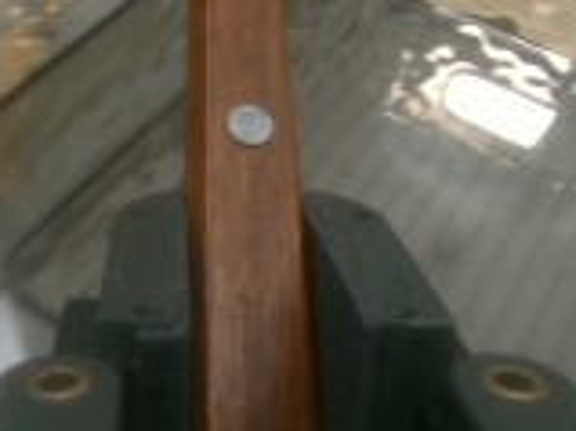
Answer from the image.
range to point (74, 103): 229 millimeters
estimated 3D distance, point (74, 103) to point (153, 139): 42 millimeters
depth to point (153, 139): 203 millimeters
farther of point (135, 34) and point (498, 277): Point (498, 277)
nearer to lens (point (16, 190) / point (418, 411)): Point (418, 411)
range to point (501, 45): 361 millimeters
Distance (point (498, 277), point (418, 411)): 216 millimeters
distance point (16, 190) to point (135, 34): 61 millimeters
